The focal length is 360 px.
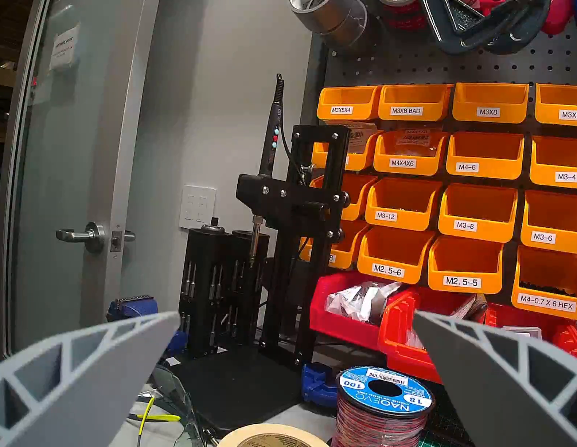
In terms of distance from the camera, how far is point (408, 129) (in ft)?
1.645

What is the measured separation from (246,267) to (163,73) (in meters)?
0.778

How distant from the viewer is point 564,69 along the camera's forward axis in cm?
43.7

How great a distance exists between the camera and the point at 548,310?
0.382 metres

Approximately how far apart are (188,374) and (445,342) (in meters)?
0.428

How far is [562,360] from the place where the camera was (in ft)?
0.210

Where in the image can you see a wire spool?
(383,428)

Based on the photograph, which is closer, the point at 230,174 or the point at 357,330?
the point at 357,330

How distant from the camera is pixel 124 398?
0.083m

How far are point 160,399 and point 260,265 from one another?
24.8 centimetres

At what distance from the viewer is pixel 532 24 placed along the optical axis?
351 mm

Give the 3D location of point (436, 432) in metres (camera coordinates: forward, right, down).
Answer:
(0.393, 0.176, 0.250)

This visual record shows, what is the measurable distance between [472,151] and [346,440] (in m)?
0.384

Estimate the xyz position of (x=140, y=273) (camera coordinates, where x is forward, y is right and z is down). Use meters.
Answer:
(1.063, -0.451, 0.152)

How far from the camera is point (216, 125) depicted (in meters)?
0.916

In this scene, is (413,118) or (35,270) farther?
(35,270)

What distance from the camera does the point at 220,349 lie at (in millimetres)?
542

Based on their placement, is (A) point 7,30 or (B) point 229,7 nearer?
(B) point 229,7
